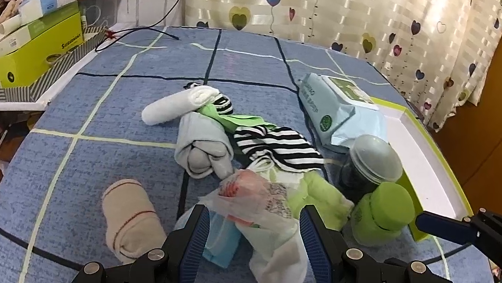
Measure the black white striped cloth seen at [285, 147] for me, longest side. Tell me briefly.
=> Looks like 0.096 meters.
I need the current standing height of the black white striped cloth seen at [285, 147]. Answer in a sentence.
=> It's 0.057 meters tall.
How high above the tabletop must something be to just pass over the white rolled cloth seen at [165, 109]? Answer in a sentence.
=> It reaches 0.065 meters.
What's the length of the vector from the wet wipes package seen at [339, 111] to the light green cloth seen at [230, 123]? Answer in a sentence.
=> I get 0.147 meters.
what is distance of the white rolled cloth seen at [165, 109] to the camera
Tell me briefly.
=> Estimated at 0.246 meters.
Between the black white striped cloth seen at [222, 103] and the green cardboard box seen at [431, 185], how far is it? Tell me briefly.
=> Estimated: 0.376 meters.
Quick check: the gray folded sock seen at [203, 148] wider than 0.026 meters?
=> yes
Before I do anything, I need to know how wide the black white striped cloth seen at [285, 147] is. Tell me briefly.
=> 0.038 meters
